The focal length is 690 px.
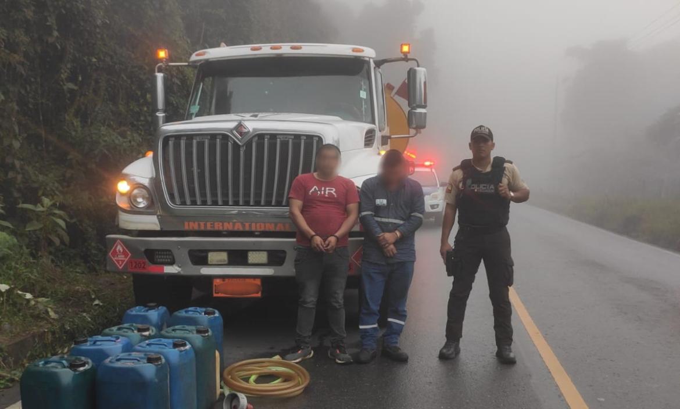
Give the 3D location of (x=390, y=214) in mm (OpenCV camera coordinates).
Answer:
(427, 81, 5770)

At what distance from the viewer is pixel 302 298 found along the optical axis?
578 centimetres

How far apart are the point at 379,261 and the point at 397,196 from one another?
22.3 inches

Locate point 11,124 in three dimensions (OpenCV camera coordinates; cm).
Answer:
(-388, -95, 811)

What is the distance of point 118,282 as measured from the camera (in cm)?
820

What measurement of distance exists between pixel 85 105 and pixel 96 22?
1.26 m

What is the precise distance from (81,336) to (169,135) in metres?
1.94

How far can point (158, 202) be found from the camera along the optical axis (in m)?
6.17

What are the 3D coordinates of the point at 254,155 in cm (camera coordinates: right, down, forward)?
(-77, -44, 620)

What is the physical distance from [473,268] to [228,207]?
87.6 inches

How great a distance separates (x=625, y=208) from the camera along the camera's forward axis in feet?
84.3

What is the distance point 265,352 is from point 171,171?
6.04ft

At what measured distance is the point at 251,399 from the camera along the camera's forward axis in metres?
4.80

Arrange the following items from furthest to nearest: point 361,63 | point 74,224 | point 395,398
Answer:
point 74,224 > point 361,63 > point 395,398

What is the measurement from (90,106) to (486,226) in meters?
6.87

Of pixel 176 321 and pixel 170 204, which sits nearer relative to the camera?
pixel 176 321

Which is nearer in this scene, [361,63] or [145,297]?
[145,297]

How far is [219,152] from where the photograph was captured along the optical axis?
6219mm

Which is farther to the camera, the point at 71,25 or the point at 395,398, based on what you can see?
the point at 71,25

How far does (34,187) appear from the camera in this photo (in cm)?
851

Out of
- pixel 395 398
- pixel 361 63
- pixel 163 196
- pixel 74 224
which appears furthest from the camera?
pixel 74 224

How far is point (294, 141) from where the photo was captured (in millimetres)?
6242

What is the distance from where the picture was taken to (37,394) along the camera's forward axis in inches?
141
